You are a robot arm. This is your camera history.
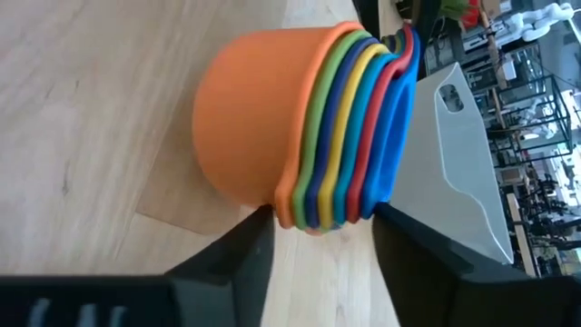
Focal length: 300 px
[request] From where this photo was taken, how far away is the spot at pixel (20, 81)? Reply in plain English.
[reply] I'd say 9.0 centimeters.
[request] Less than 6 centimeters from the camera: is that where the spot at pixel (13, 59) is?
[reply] Nope
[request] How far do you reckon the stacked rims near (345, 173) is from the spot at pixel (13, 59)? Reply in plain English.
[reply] That's roughly 10.8 centimeters.
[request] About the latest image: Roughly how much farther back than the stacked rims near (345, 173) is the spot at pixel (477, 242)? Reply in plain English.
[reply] It's 16.7 centimeters deeper.
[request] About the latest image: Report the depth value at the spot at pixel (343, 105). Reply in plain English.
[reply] Roughly 8.6 centimeters.
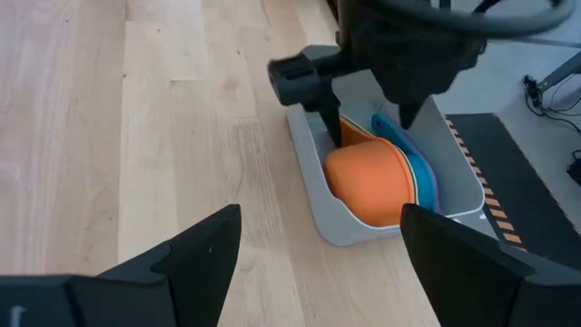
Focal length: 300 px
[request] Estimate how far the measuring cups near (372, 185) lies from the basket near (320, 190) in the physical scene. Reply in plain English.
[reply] Somewhere around 4.6 centimeters.
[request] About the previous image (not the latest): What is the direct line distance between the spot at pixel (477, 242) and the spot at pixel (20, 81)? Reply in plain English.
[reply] 31.2 centimeters or so.
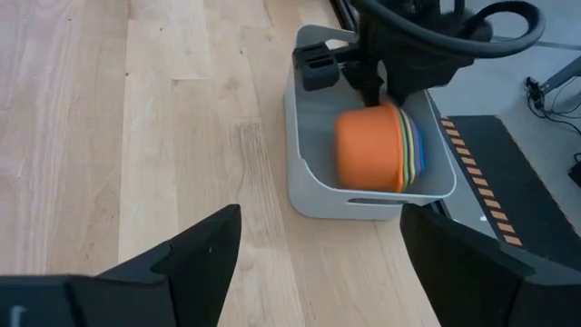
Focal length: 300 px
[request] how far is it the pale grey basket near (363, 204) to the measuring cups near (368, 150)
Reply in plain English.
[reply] Roughly 4.8 centimeters.
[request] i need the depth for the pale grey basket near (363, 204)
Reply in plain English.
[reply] The pale grey basket near (363, 204) sits about 26.0 centimeters away.
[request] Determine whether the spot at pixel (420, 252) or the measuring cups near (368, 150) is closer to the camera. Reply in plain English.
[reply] The spot at pixel (420, 252) is in front.
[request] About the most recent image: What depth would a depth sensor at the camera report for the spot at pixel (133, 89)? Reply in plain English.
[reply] Somewhere near 31.2 centimeters.
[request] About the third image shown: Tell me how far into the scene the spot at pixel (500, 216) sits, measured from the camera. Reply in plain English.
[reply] Approximately 142.7 centimeters.
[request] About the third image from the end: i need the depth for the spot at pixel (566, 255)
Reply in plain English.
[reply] About 217.5 centimeters.
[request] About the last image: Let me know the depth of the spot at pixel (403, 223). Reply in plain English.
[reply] 10.6 centimeters.
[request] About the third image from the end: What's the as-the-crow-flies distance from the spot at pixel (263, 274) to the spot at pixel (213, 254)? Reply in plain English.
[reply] 2.5 centimeters
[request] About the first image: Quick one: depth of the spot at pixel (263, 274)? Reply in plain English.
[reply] The spot at pixel (263, 274) sits about 8.6 centimeters away.
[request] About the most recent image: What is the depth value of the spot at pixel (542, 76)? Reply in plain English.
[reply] It's roughly 220.0 centimeters from the lens.
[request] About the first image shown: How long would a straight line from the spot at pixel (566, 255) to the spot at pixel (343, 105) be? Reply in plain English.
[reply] Straight line: 299.7 centimeters.
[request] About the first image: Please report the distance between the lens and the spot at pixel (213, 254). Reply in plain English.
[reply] About 6.7 centimeters.
